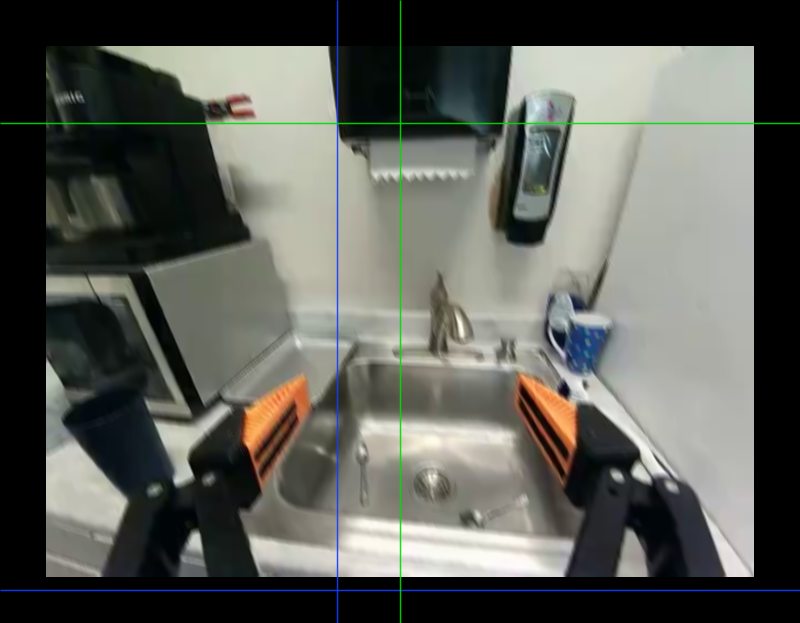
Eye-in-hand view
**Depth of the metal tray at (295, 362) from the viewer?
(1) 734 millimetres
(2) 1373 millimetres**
(1) 734 millimetres

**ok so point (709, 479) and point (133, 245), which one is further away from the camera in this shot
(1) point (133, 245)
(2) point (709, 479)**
(1) point (133, 245)

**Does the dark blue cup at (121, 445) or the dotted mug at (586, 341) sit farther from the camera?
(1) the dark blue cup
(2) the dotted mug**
(2) the dotted mug

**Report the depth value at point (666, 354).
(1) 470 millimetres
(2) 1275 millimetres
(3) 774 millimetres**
(1) 470 millimetres

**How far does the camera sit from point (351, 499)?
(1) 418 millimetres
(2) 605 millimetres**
(2) 605 millimetres

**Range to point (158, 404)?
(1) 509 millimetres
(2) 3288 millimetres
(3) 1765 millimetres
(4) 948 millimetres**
(1) 509 millimetres

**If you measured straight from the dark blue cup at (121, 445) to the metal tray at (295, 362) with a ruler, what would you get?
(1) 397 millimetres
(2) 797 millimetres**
(1) 397 millimetres

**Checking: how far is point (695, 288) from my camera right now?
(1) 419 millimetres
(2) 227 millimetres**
(1) 419 millimetres

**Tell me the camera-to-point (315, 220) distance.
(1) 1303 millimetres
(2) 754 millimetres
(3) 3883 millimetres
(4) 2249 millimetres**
(2) 754 millimetres

